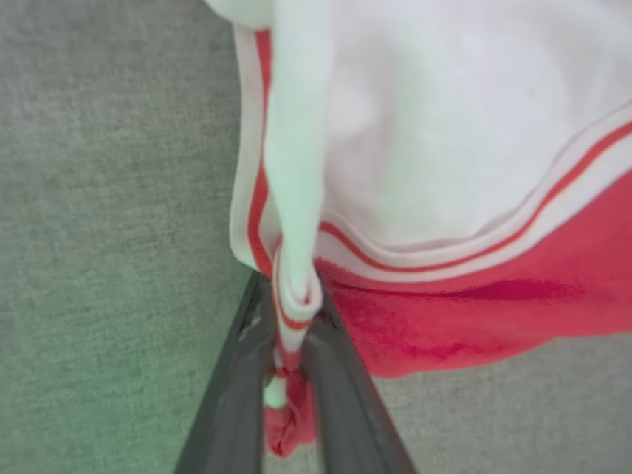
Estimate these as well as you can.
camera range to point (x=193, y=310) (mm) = 100
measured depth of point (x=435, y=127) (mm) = 93
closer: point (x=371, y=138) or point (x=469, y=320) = point (x=371, y=138)
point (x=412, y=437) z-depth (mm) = 138
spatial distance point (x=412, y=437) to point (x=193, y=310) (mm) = 94
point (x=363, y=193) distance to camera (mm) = 99
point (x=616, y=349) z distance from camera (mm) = 149
